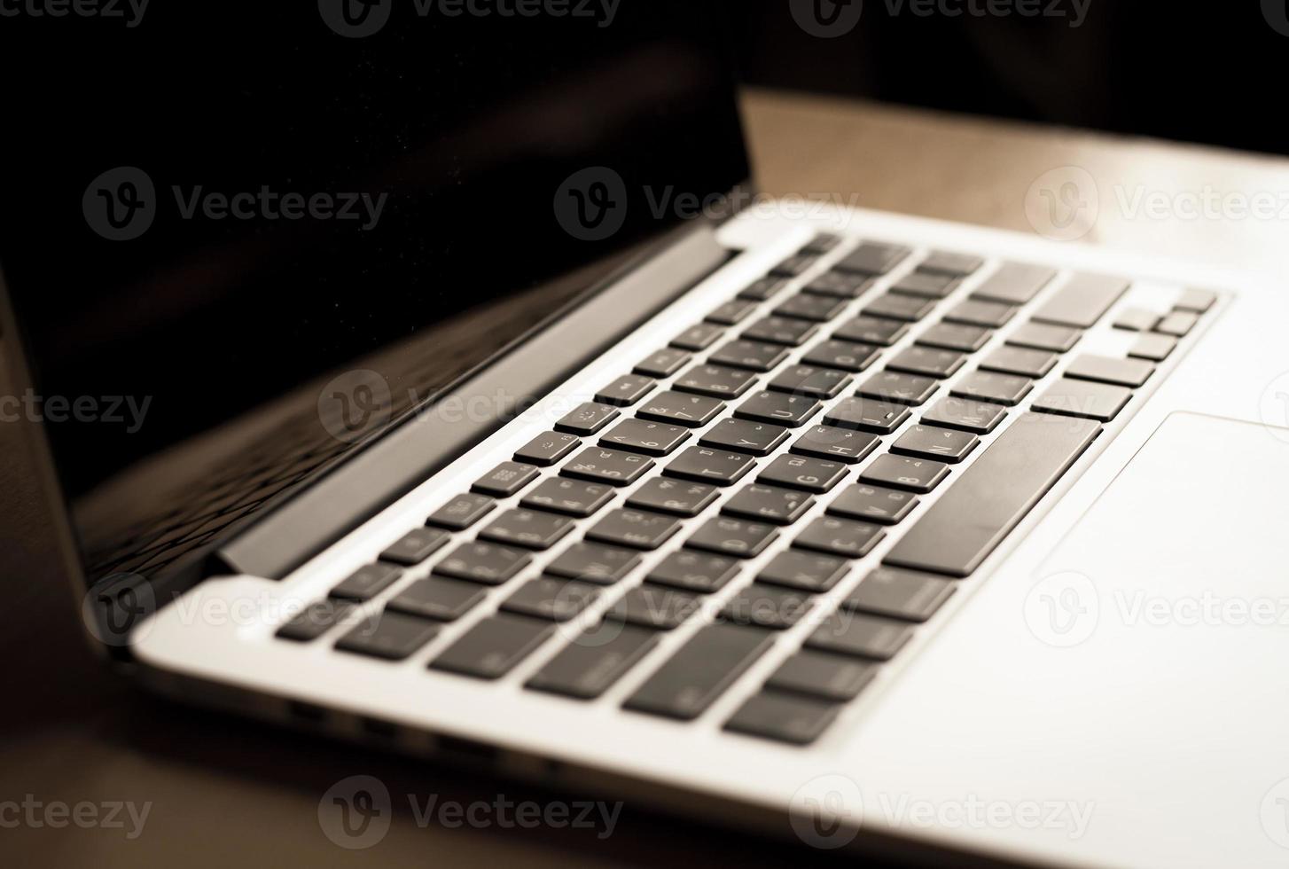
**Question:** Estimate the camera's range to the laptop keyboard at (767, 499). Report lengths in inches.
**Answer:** 20.3

